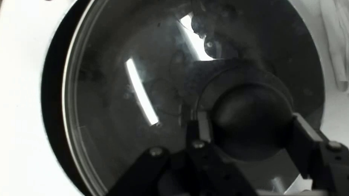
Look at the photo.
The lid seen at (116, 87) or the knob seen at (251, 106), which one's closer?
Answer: knob
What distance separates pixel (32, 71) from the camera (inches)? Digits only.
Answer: 13.8
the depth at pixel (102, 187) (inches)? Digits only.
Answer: 8.1
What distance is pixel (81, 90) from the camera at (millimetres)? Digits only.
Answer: 209
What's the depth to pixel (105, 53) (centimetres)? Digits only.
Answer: 20.6
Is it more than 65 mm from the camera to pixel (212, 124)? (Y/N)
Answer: Y
